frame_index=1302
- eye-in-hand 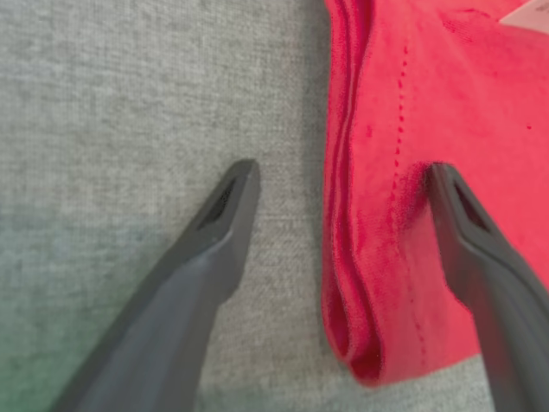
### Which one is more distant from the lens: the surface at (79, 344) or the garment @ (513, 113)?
garment @ (513, 113)

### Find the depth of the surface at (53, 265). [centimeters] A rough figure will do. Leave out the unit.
8

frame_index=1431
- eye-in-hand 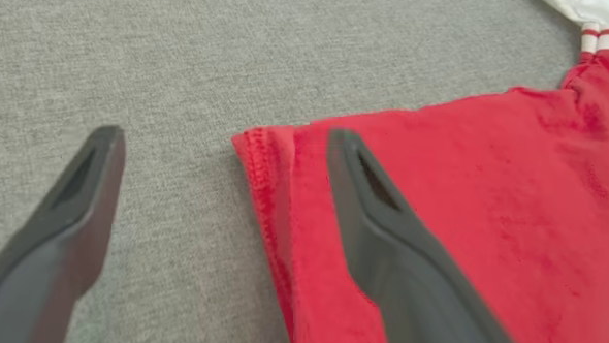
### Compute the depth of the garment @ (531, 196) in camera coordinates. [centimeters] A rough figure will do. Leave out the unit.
22

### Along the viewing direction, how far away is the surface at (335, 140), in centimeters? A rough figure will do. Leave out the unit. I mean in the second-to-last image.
10

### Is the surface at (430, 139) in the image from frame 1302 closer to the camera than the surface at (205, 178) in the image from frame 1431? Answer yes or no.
Yes

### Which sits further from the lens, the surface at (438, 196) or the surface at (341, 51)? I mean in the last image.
surface at (341, 51)

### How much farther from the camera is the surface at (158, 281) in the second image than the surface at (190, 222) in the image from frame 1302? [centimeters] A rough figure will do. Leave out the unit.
7

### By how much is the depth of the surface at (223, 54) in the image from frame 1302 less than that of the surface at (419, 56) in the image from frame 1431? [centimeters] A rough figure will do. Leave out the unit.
17

